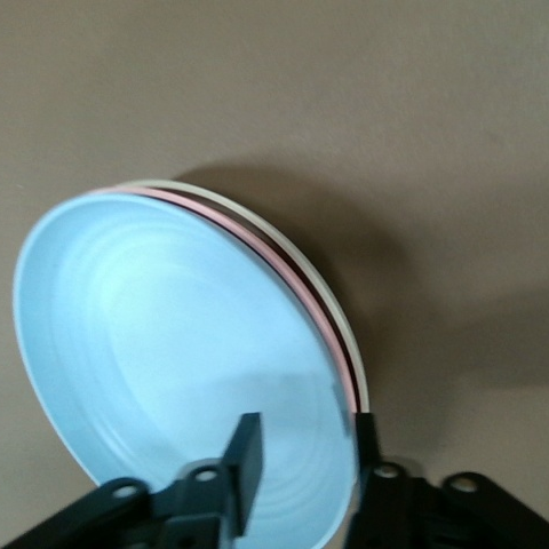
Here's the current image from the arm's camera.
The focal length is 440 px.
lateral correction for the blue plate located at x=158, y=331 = left
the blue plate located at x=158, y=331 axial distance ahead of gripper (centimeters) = 6.0
